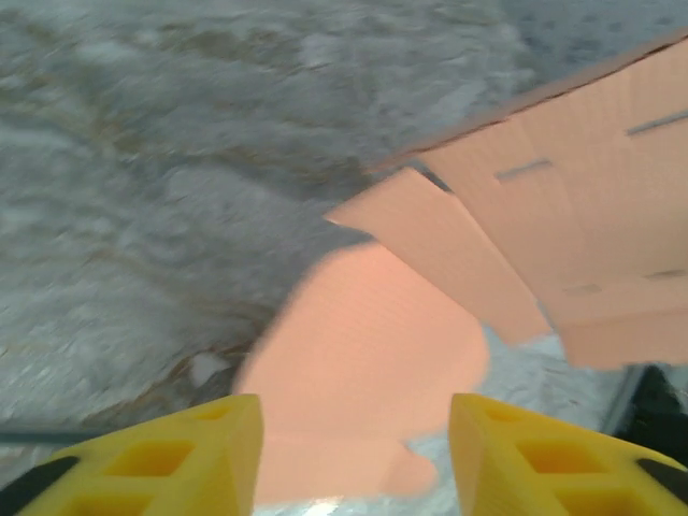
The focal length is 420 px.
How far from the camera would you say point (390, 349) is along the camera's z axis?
0.231 m

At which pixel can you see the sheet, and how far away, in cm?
[376, 366], 23.1 cm

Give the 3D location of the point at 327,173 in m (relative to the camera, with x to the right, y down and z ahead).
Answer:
(-0.018, -0.070, 0.347)

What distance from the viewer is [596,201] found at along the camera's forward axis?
172 mm

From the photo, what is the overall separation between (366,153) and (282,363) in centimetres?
24.4

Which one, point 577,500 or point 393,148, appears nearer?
point 577,500

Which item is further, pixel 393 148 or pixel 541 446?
pixel 393 148

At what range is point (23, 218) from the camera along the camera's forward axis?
0.231 metres

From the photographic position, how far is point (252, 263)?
29.3cm

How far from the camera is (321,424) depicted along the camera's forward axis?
0.742 ft

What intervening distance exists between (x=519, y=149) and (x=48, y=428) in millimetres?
254

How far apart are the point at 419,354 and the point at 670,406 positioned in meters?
0.446

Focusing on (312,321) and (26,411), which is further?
(26,411)

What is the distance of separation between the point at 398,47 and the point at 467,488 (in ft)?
1.466

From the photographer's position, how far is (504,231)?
19.0cm

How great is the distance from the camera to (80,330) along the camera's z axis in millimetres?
231

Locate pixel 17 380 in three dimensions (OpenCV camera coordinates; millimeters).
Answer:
(-168, 61, 211)

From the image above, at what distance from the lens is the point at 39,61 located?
25.7 cm
